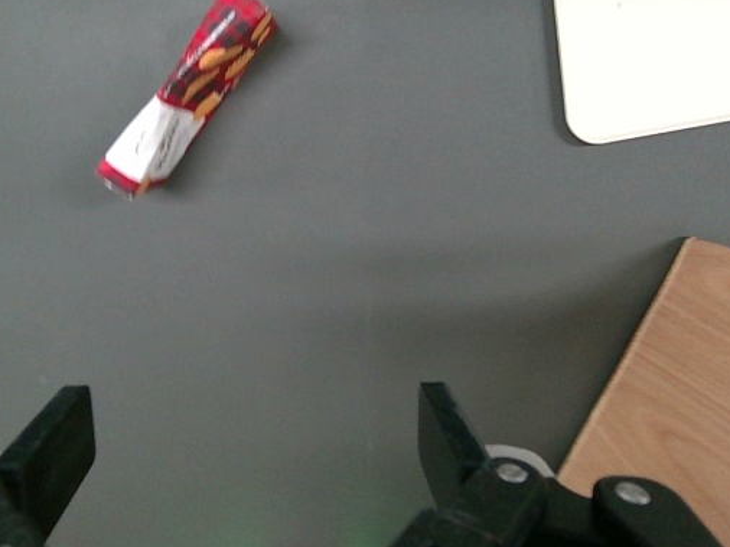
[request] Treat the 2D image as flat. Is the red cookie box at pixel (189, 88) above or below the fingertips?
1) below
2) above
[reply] 2
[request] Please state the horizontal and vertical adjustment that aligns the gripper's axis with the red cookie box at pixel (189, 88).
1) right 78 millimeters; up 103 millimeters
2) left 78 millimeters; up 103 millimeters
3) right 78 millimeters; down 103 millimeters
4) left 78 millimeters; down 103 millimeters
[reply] 2
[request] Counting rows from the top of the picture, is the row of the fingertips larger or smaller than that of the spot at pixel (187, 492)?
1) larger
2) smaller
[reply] 2
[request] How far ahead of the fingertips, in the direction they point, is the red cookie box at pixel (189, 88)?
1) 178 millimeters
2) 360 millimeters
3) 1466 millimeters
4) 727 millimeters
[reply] 2
